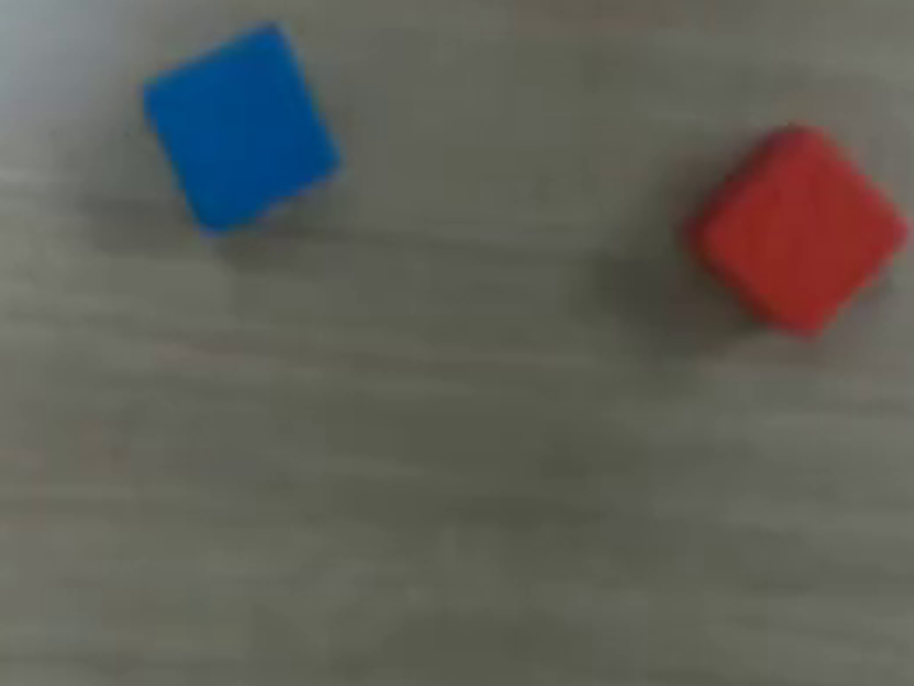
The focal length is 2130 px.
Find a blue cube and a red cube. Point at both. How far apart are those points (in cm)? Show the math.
Blue cube: pixel (236, 120), depth ≈ 34.7 cm
Red cube: pixel (796, 232), depth ≈ 35.2 cm
Offset in the image plane ≈ 9.3 cm
Depth offset = 35.2 - 34.7 = 0.5 cm
Distance = sqrt(offset in the image plane^2 + depth offset^2) = sqrt(9.3^2 + 0.5^2) = 9.3 cm
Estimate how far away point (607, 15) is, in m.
0.371
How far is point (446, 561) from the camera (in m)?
0.386
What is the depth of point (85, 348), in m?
0.378
